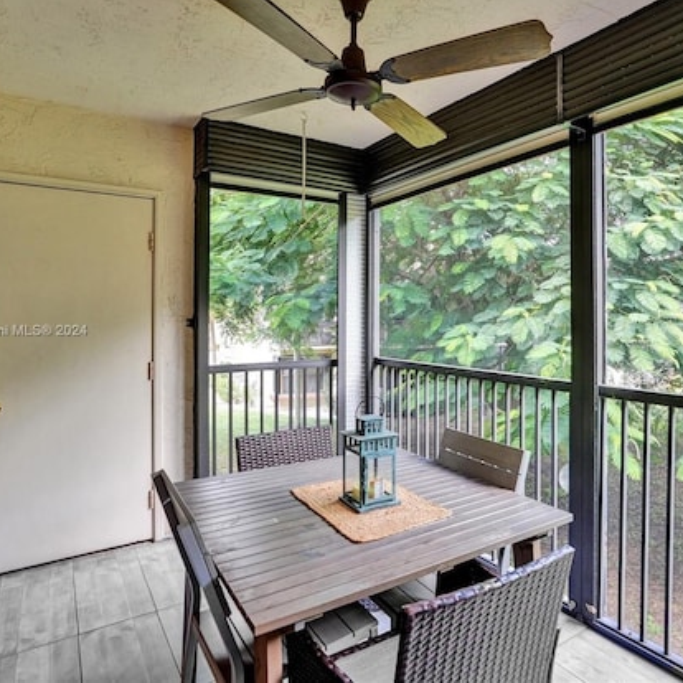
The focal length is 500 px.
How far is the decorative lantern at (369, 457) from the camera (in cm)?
169.5
